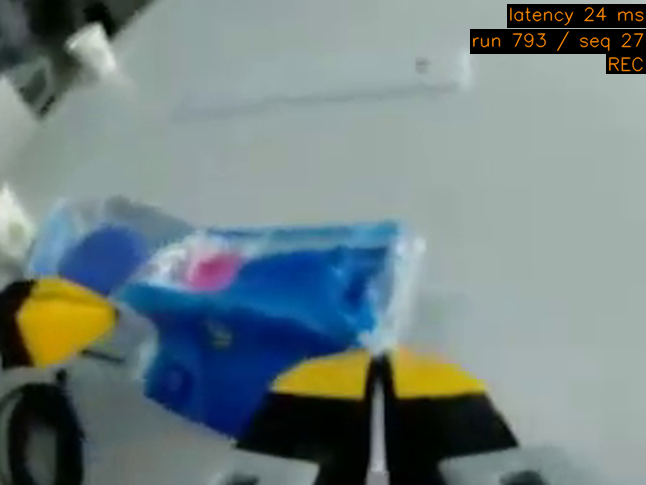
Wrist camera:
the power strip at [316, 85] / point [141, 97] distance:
27.1 centimetres.
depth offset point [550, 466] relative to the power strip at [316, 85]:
-29.0 centimetres.
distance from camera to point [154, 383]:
17.2 centimetres.
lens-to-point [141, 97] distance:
47.3 centimetres.
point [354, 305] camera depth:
13.5 centimetres.
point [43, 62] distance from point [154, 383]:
267.6 centimetres.
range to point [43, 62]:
192.8 centimetres.
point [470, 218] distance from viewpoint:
22.0 centimetres.
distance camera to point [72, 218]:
34.2 centimetres.
